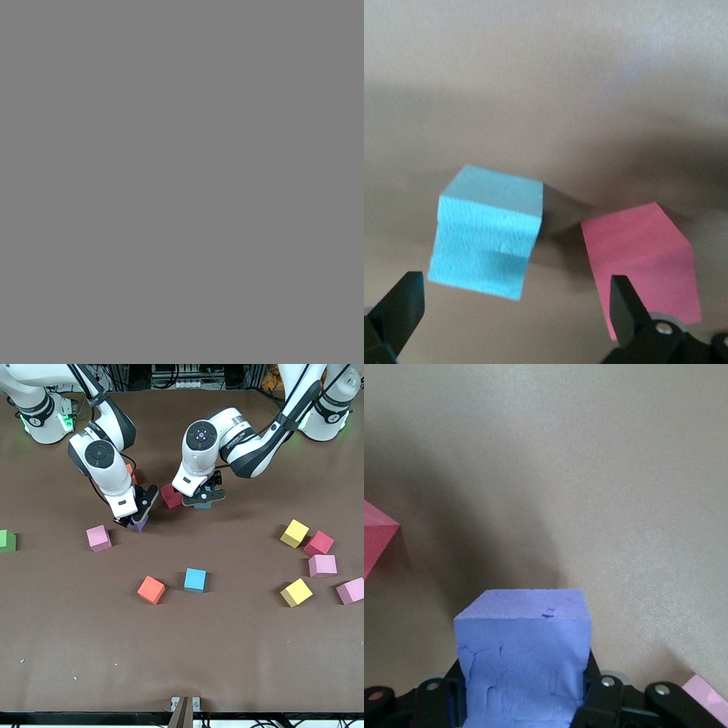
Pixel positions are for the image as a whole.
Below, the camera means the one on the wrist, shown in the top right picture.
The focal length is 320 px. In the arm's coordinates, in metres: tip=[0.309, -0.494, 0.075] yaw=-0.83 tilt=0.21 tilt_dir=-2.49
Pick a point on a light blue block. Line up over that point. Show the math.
Light blue block: pixel (486, 242)
Going straight down, the gripper lands at: (520, 266)
Gap right in the image ≈ -0.019 m
Gap up in the image ≈ 0.015 m
Image right, in the arm's axes = (cos(yaw), sin(yaw)) = (cos(-0.83), sin(-0.83)) = (0.675, -0.738)
Image up, in the arm's axes = (-sin(yaw), cos(yaw)) = (0.738, 0.675)
Move = gap right × image right + gap up × image up = -0.019 × (0.675, -0.738) + 0.015 × (0.738, 0.675) = (-0.002, 0.024) m
Goal = tip + move = (0.309, -0.494) + (-0.002, 0.024) = (0.307, -0.470) m
Length of the move = √((-0.002)² + 0.024²) = 0.024 m
Lined up to begin with (within 0.02 m)? 0.024 ≥ 0.02, so no
